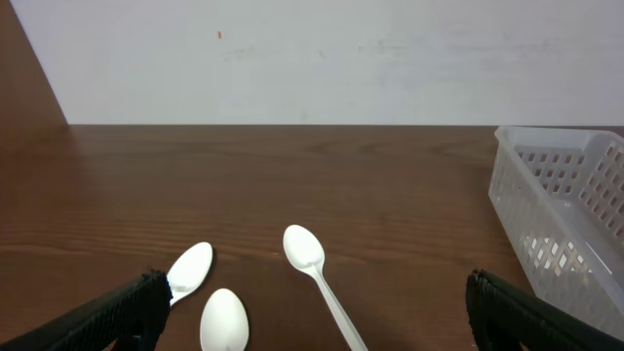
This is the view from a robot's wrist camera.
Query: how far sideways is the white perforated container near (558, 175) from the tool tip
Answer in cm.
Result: right: 30.2 cm
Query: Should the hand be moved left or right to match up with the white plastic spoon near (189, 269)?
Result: left
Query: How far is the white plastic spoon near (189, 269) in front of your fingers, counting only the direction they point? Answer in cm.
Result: 16.3 cm
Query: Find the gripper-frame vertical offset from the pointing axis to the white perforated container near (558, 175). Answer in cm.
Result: down: 9.8 cm
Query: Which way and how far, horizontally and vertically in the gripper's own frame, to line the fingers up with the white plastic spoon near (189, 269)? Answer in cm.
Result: left: 12.0 cm, down: 14.2 cm
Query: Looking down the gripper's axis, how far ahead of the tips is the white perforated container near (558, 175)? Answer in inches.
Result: 11.0 in
